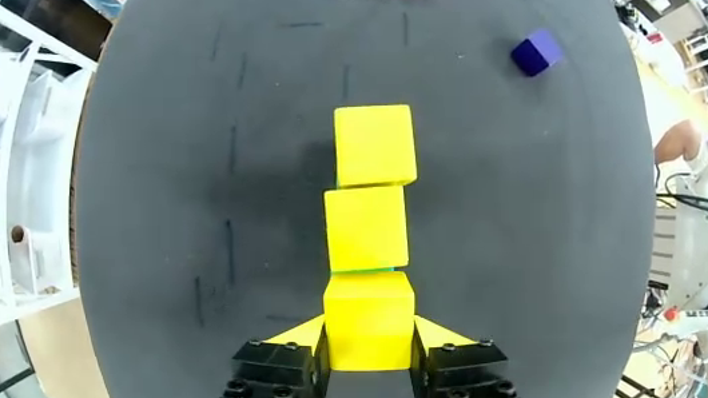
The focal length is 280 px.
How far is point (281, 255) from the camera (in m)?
0.192
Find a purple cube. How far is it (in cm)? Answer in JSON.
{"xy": [535, 51], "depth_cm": 17.5}
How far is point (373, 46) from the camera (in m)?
0.194
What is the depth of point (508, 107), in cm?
20.0
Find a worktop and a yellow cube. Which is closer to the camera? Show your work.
Worktop: pixel (197, 155), depth ≈ 18.7 cm
Yellow cube: pixel (369, 321), depth ≈ 9.3 cm
Comparison: 9.3 < 18.7
Closer: yellow cube
